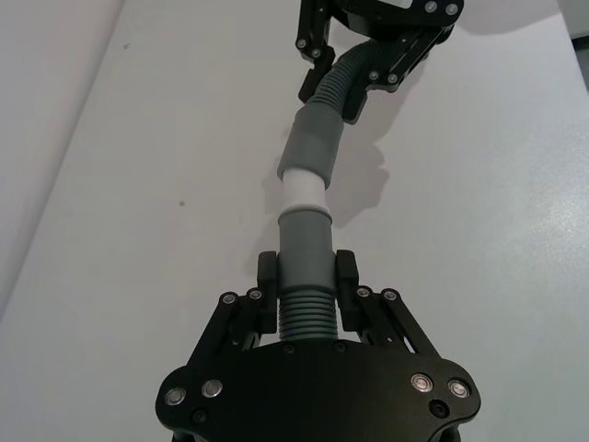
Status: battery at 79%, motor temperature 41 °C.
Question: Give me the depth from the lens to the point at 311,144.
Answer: 169 mm.

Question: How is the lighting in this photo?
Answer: Somewhat dim, with soft shadows

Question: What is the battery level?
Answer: The battery is at 79%.

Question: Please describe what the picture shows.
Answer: Two black robotic grippers hold grey ribbed hose pieces with a white section between them, above a pale surface.

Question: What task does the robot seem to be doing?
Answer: It seems to be joining or separating two hose ends.

